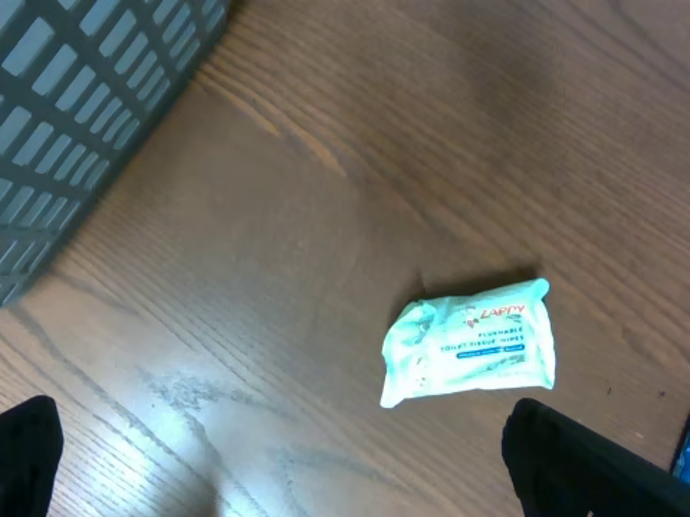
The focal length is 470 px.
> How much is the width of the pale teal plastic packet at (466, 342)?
Measured across, the pale teal plastic packet at (466, 342) comes to 6.5 cm.
